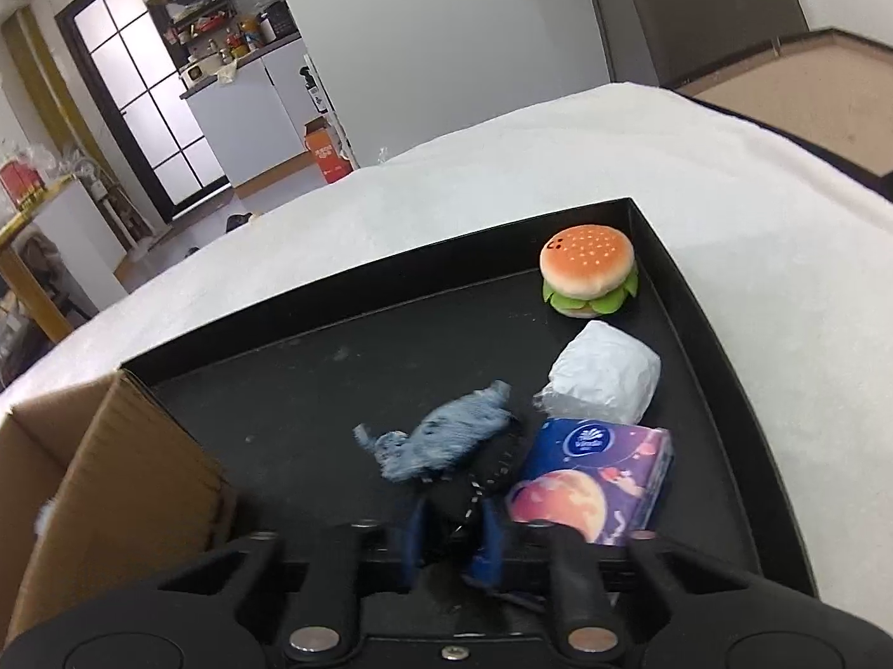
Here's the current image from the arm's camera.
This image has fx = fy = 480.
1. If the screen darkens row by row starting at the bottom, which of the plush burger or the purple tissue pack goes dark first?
the purple tissue pack
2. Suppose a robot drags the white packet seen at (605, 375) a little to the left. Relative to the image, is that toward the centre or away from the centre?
toward the centre
